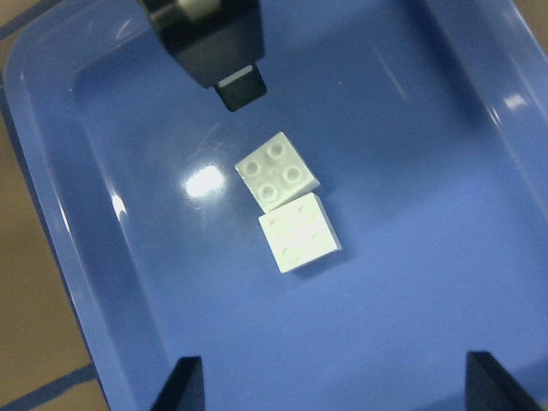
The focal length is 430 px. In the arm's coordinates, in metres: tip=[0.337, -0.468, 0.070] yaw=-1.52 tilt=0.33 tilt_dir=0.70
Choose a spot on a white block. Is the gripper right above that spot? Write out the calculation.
White block: at (300, 235)
Where the gripper would land: (350, 336)
Error right in the picture ≈ -0.021 m
Error up in the picture ≈ 0.053 m
Picture right, in the arm's axes = (cos(yaw), sin(yaw)) = (cos(-1.52), sin(-1.52)) = (0.051, -0.999)
Picture up, in the arm's axes = (-sin(yaw), cos(yaw)) = (0.999, 0.051)
Move = error right × picture right + error up × picture up = -0.021 × (0.051, -0.999) + 0.053 × (0.999, 0.051) = (0.052, 0.024) m
Target = tip + move = (0.337, -0.468) + (0.052, 0.024) = (0.389, -0.444) m
Length of the move = √(0.052² + 0.024²) = 0.057 m
Lined up (within 0.02 m)? 0.057 ≥ 0.02, so no
